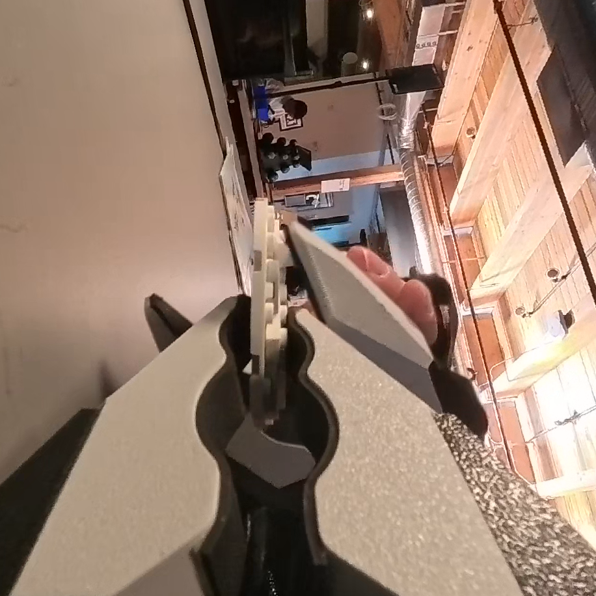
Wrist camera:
Taking depth into account, what's the distance between the spot at pixel [298, 427] and the spot at pixel [406, 524] (m)? Round it.
0.04 m
Taking depth into account, what's the distance between the spot at pixel [99, 561] and the spot at pixel [8, 103]?
A) 0.15 m
B) 0.10 m
B) 0.10 m
Need depth of the spot at pixel [298, 427] from the camera.
A) 0.16 m
B) 0.11 m
B) 0.11 m
What's the length of the vector from the spot at pixel [22, 302] to the spot at pixel [407, 297]?
A) 0.07 m
B) 0.02 m
C) 0.15 m
D) 0.03 m
C) 0.15 m
Next: the spot at pixel [8, 103] or the spot at pixel [407, 297], which is closer to the camera?
A) the spot at pixel [407, 297]
B) the spot at pixel [8, 103]
B) the spot at pixel [8, 103]
